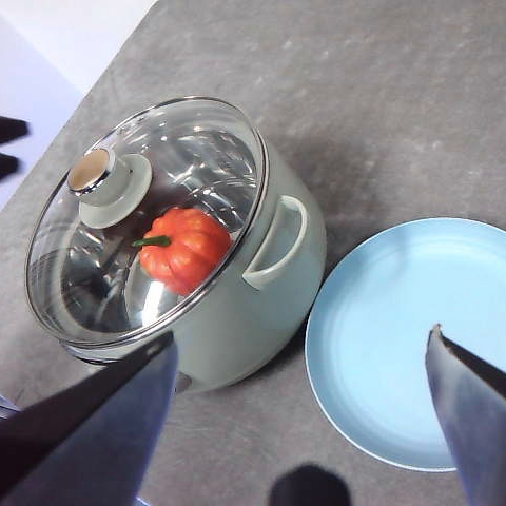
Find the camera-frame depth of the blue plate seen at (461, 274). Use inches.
That's 15.5 inches.
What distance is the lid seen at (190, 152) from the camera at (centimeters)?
46.8 centimeters.
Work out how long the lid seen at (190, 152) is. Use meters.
0.235 meters end to end.
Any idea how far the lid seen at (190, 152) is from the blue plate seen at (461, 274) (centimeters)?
The distance is about 27.9 centimeters.
